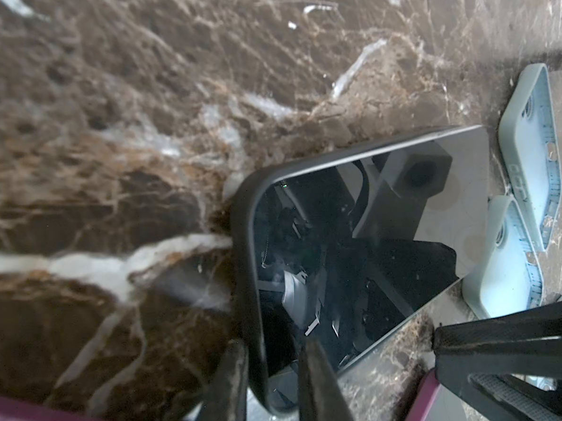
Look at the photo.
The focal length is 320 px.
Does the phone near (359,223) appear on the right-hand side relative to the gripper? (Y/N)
Y
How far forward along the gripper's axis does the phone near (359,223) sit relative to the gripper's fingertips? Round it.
approx. 3 centimeters
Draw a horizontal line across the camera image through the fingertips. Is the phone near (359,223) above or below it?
above
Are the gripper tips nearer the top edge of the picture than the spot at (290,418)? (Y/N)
Y
